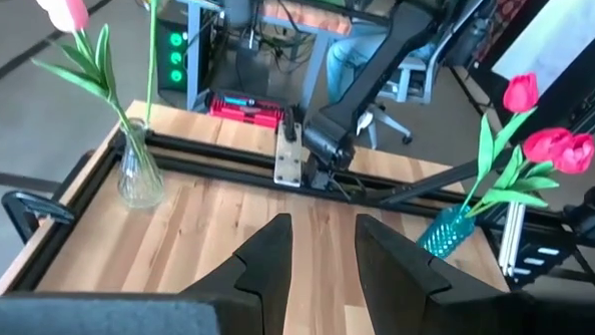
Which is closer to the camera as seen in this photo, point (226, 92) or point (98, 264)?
point (98, 264)

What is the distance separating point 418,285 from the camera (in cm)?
6.3

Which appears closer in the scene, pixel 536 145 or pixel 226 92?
pixel 536 145

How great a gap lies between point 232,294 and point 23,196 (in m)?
0.52

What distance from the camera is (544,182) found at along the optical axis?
1.184 ft

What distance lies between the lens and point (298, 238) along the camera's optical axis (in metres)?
0.55

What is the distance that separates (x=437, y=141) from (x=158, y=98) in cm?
207.4

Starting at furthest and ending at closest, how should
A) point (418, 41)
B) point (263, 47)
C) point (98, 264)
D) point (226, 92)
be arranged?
point (263, 47)
point (226, 92)
point (418, 41)
point (98, 264)

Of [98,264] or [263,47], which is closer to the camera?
[98,264]

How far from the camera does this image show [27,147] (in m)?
1.61

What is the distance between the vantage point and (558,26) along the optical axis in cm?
218.8

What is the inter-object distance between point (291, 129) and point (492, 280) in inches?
19.01

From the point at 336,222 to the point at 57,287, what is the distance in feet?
1.39

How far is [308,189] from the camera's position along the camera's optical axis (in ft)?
2.01

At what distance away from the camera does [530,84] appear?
1.266ft

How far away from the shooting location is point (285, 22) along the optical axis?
1.44 m

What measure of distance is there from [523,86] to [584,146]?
0.10 metres

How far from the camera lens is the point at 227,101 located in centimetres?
162.1

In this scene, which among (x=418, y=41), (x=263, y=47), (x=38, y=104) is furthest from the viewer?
(x=263, y=47)

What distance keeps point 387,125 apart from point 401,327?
257.6 centimetres

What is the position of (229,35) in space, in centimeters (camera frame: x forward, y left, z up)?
(248.4, 51.5, 100.2)

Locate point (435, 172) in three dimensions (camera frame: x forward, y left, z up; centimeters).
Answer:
(77.1, -32.8, -1.1)

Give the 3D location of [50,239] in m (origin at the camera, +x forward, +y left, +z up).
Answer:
(0.434, 0.335, -0.097)
